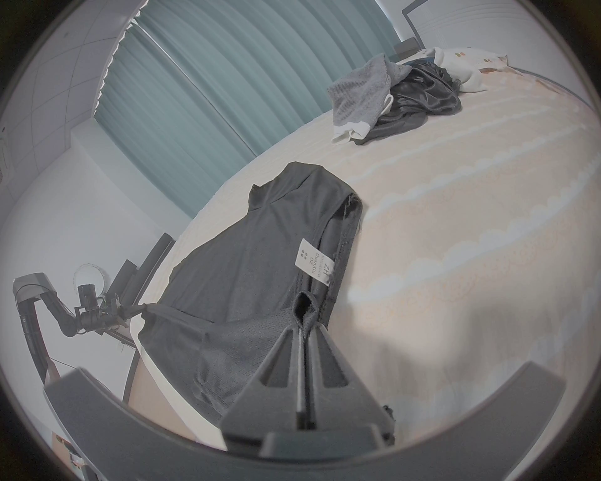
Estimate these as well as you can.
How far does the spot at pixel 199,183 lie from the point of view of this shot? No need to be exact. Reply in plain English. About 1870 mm from the camera.
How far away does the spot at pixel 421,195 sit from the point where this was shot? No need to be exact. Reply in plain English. Its depth is about 126 mm.
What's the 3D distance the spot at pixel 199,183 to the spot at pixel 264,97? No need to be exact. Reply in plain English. 1348 mm or so.
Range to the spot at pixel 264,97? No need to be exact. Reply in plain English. The spot at pixel 264,97 sits about 1143 mm away.
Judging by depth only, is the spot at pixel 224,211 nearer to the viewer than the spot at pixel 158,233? Yes.
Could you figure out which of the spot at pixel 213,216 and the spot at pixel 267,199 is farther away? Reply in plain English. The spot at pixel 213,216.
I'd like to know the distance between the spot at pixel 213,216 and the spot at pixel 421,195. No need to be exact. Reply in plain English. About 718 mm apart.
